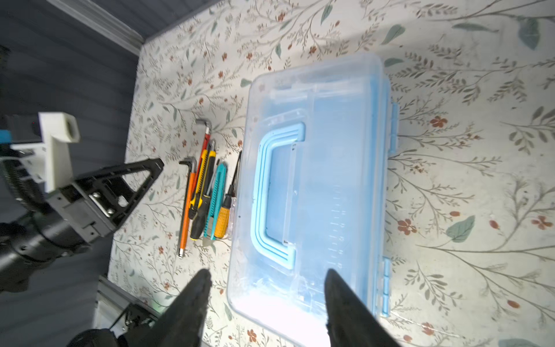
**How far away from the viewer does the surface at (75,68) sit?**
55.8 centimeters

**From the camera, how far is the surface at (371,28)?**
29.1 centimeters

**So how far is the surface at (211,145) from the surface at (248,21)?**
26.4 centimeters

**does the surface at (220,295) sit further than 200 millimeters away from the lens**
yep

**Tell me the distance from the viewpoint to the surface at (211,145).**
43.1 centimeters

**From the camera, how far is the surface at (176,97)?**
51.9 centimeters

